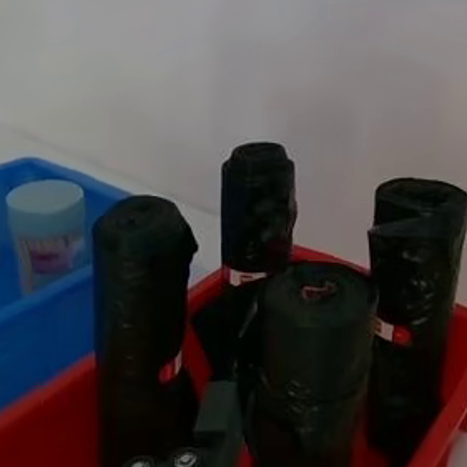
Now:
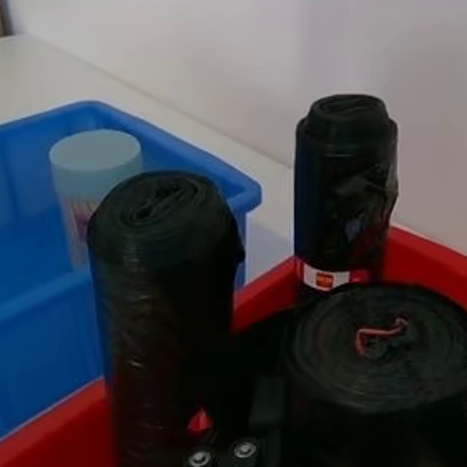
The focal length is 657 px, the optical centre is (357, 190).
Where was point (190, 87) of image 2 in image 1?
[109, 144]
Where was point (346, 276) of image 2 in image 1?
[262, 275]
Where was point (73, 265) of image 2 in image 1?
[23, 296]
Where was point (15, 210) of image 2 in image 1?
out of view
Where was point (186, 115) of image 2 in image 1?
[105, 169]
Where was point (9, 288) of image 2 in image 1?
out of view
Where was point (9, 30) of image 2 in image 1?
out of view
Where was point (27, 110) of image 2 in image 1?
out of view
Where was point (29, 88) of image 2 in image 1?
out of view
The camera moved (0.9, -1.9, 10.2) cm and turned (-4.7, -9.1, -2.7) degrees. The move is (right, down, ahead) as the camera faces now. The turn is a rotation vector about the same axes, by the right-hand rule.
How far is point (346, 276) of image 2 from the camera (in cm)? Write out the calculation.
In image 1: (262, 275)
Lens distortion: small
With the camera's turn undone = (262, 275) rotated by (4.7, 9.1, 2.7) degrees = (365, 218)
Parallax in y = 218 - 276 = -58 px
Pixels from centre = 218 - 190 = 28 px
Depth = (focal length · move down - pixels from centre · move ahead) / parallax = (657 · (-1.9) - 28 · 10.2) / (-58) = (-1248.3 - 285.6) / (-58) = -1533.9 / (-58) = 26.4 cm
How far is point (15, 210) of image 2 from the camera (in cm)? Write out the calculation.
In image 1: out of view, so can't triangulate
Depth ≈ 43.3 cm
